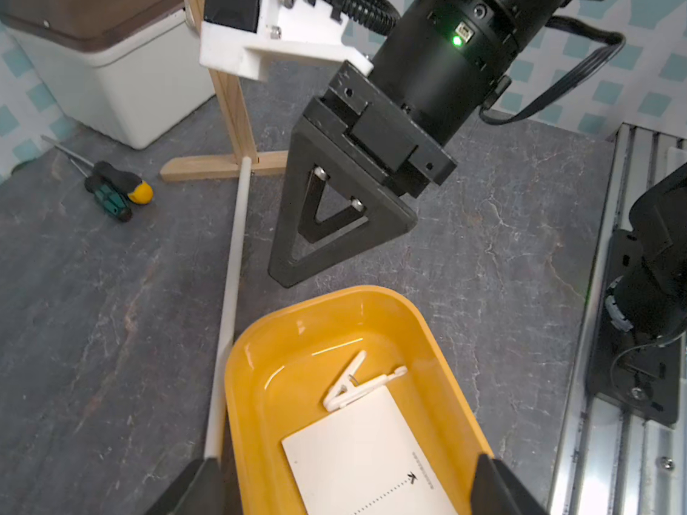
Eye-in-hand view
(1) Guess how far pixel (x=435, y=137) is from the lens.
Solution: Roughly 19.6 centimetres from the viewpoint.
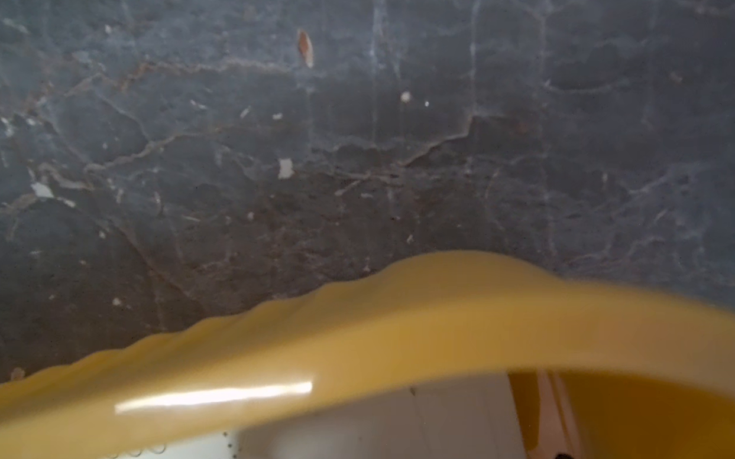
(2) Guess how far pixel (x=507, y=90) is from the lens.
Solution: Roughly 8.9 centimetres from the viewpoint.
